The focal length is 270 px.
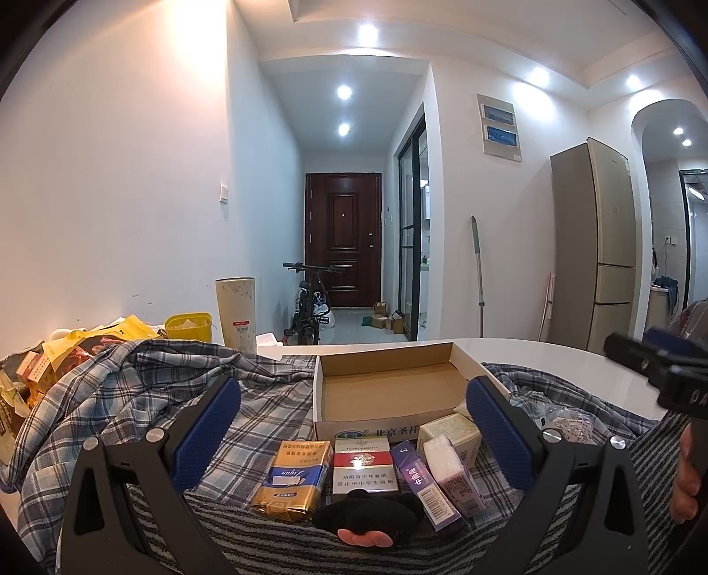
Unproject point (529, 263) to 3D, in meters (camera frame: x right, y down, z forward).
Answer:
(1.216, -0.245, 1.595)

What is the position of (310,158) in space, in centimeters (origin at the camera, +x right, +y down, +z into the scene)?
(-68.2, -223.5, 389.5)

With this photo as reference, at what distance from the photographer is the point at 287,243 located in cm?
300.2

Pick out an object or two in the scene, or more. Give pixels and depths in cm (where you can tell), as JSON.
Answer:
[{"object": "upright cardboard tube", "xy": [236, 309], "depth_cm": 48.3}, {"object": "open cardboard box", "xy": [389, 389], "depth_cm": 39.1}, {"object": "tall fridge", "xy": [592, 248]}, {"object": "dark door", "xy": [343, 238], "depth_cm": 417.6}, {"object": "yellow tub", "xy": [188, 327]}, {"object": "bicycle", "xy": [307, 309], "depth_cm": 259.2}]

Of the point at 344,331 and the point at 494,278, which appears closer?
the point at 494,278

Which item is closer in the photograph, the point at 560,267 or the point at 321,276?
the point at 560,267

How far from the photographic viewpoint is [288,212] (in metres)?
2.94

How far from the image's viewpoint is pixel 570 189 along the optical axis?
4.321ft

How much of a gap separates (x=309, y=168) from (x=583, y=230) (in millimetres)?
3817

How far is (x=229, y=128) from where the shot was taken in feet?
3.87

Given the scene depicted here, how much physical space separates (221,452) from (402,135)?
311.6cm

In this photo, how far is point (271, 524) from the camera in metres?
0.14

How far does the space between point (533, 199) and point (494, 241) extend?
1.615ft

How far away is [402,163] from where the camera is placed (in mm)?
2965

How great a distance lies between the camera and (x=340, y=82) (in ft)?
5.88

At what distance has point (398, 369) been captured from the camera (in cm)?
45.0

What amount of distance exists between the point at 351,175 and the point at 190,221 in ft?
11.48

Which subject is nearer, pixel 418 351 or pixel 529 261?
pixel 418 351
